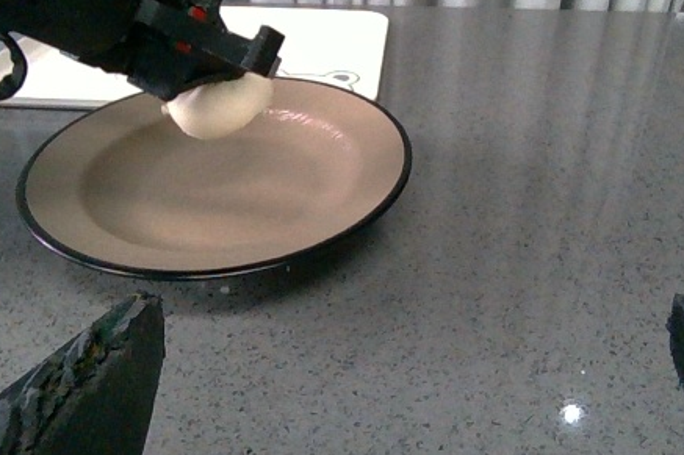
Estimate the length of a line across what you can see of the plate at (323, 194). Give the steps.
Real size ≈ 21.3 cm
Edges: (18, 206), (413, 158)
Size in pixels = √((413 - 18)² + (206 - 158)²) = 398 px
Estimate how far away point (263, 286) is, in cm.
34.0
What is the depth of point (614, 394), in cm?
27.6
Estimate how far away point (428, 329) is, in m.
0.312
